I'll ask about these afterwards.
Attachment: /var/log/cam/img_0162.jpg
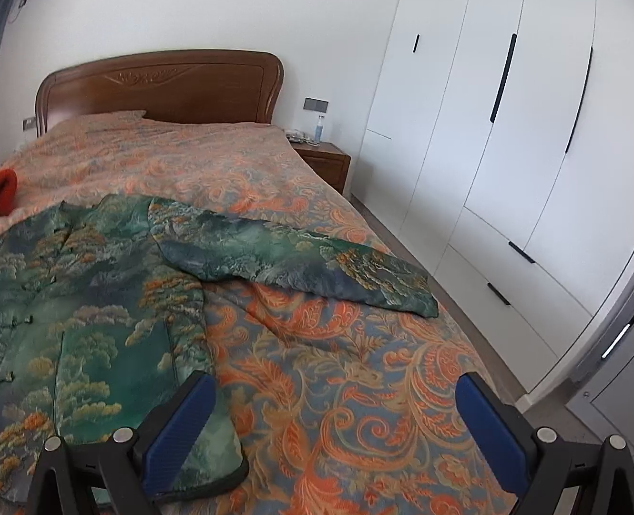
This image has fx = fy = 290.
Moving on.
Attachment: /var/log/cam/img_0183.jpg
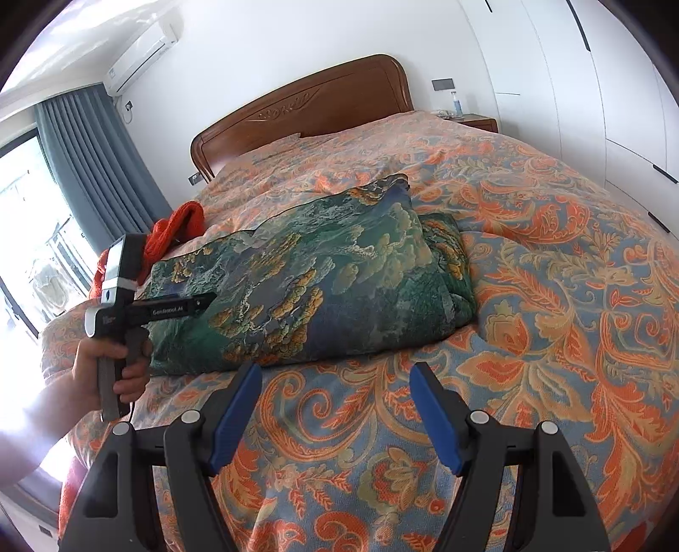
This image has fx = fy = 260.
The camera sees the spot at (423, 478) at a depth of one hundred twenty-eight millimetres.
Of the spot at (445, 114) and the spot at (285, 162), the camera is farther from the spot at (445, 114).
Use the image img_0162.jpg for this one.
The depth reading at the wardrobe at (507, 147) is one thousand seventy-five millimetres.
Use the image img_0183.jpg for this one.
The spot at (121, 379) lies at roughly two hundred fourteen millimetres from the camera.
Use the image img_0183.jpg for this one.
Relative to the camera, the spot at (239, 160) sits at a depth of one thousand five hundred fifty-seven millimetres.
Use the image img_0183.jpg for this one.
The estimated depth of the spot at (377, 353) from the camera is two hundred twenty-six millimetres.
